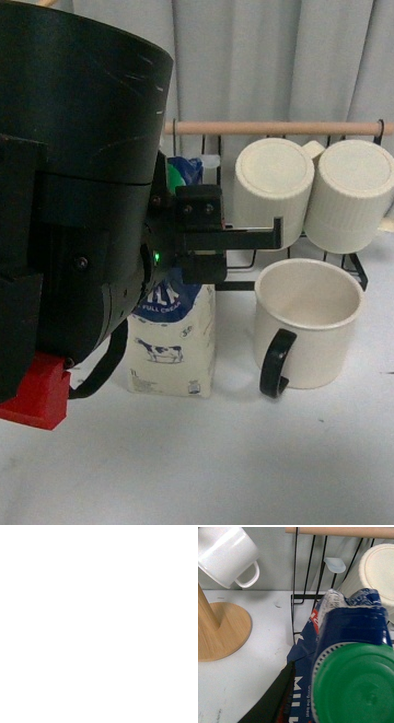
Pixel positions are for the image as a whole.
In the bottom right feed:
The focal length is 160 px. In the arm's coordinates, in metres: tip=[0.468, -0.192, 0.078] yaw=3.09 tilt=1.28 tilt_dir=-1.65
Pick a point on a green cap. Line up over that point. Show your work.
Green cap: pixel (365, 686)
Going straight down, the gripper lands at: (318, 661)
Error right in the picture: about 0.008 m
Error up in the picture: about -0.031 m
Picture right, in the arm's axes = (cos(yaw), sin(yaw)) = (cos(3.09), sin(3.09)) = (-0.999, 0.052)
Picture up, in the arm's axes = (-sin(yaw), cos(yaw)) = (-0.052, -0.999)
Move = error right * picture right + error up * picture up = 0.008 * (-0.999, 0.052) + (-0.031) * (-0.052, -0.999) = (-0.006, 0.031) m
New position = tip + move = (0.468, -0.192) + (-0.006, 0.031) = (0.462, -0.161) m
Distance to move = sqrt((-0.006)^2 + 0.031^2) = 0.032 m
Lined up to begin with (within 0.02 m)? 0.032 >= 0.02, so no
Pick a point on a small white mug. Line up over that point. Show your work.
Small white mug: pixel (220, 551)
Going straight down, the gripper lands at: (318, 661)
Error right in the picture: about -0.104 m
Error up in the picture: about 0.129 m
Picture right, in the arm's axes = (cos(yaw), sin(yaw)) = (cos(3.09), sin(3.09)) = (-0.999, 0.052)
Picture up, in the arm's axes = (-sin(yaw), cos(yaw)) = (-0.052, -0.999)
Move = error right * picture right + error up * picture up = -0.104 * (-0.999, 0.052) + 0.129 * (-0.052, -0.999) = (0.097, -0.134) m
New position = tip + move = (0.468, -0.192) + (0.097, -0.134) = (0.565, -0.326) m
Distance to move = sqrt(0.097^2 + (-0.134)^2) = 0.165 m
Lined up to begin with (within 0.02 m)? 0.165 >= 0.02, so no
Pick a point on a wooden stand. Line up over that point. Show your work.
Wooden stand: pixel (210, 629)
Going straight down, the gripper lands at: (318, 661)
Error right in the picture: about -0.148 m
Error up in the picture: about 0.125 m
Picture right, in the arm's axes = (cos(yaw), sin(yaw)) = (cos(3.09), sin(3.09)) = (-0.999, 0.052)
Picture up, in the arm's axes = (-sin(yaw), cos(yaw)) = (-0.052, -0.999)
Move = error right * picture right + error up * picture up = -0.148 * (-0.999, 0.052) + 0.125 * (-0.052, -0.999) = (0.141, -0.133) m
New position = tip + move = (0.468, -0.192) + (0.141, -0.133) = (0.609, -0.325) m
Distance to move = sqrt(0.141^2 + (-0.133)^2) = 0.194 m
Lined up to begin with (within 0.02 m)? 0.194 >= 0.02, so no
